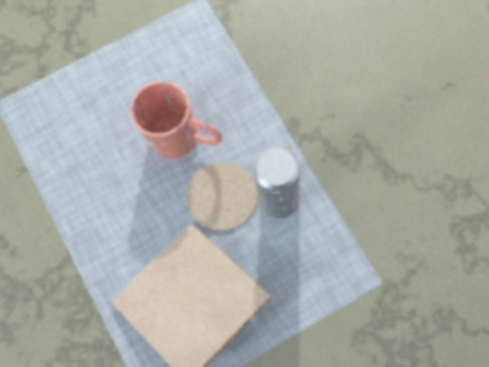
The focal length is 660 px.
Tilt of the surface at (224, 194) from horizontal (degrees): 0
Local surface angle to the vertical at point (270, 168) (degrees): 90
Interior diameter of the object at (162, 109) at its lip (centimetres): 7
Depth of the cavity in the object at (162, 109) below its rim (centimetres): 9
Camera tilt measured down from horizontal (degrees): 71
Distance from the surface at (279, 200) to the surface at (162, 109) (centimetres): 23
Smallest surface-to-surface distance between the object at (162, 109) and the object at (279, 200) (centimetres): 7
